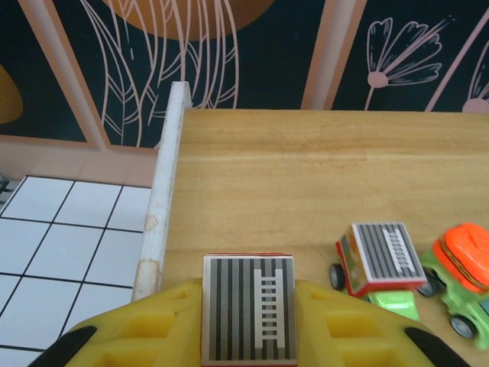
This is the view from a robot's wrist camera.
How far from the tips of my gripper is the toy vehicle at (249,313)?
14 mm
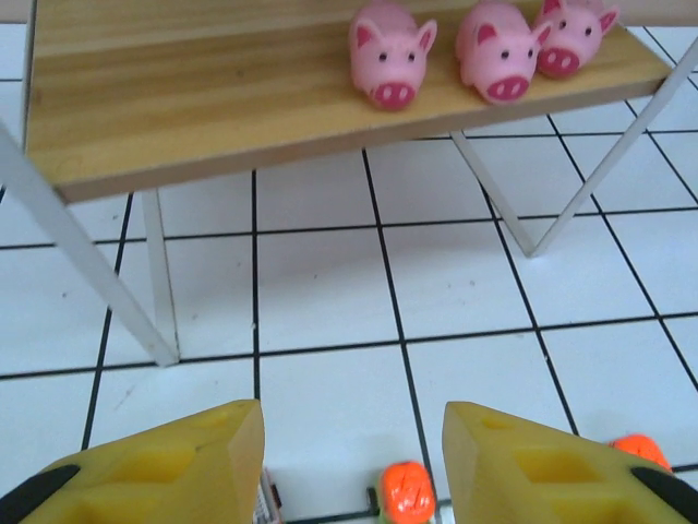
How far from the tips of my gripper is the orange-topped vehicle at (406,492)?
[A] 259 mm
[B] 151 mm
B
